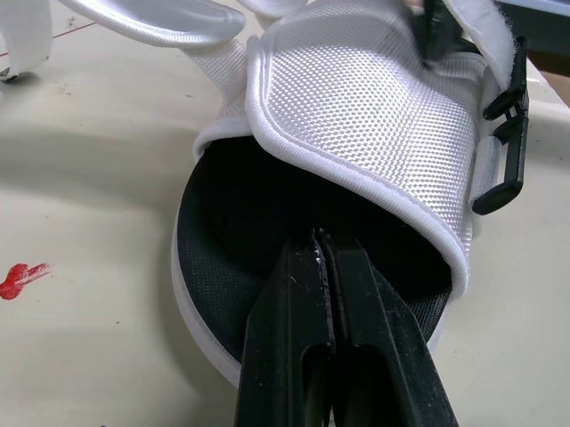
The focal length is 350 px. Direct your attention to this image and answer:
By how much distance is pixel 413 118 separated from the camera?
101 mm

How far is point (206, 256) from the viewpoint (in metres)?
0.105

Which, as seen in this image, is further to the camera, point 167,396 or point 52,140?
point 52,140

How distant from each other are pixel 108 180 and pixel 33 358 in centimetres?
6.4

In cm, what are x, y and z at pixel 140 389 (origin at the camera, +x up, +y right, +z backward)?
(-4.2, -3.5, -8.4)

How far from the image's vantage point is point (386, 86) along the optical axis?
0.103 metres

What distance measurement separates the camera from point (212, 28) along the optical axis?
11.1 cm

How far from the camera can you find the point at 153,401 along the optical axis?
0.082 metres

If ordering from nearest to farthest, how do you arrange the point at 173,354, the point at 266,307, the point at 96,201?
the point at 266,307 → the point at 173,354 → the point at 96,201

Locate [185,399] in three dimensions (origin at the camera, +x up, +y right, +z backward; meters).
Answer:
(-0.044, -0.024, -0.083)

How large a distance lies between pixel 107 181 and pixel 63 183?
0.015 m

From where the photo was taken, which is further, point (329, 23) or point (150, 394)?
point (329, 23)

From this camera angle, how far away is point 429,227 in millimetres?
97

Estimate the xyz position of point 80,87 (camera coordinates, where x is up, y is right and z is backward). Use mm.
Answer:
(62, -101, -170)

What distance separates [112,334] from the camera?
91 millimetres

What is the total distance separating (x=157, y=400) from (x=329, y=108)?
84 millimetres

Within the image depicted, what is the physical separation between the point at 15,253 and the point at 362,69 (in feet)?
0.383

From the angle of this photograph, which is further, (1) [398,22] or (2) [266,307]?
(1) [398,22]

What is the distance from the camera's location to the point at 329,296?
6.3 cm

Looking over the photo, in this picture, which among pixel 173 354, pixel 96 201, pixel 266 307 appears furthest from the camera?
pixel 96 201

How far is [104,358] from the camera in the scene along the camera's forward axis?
0.087 m

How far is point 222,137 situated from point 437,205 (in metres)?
0.071
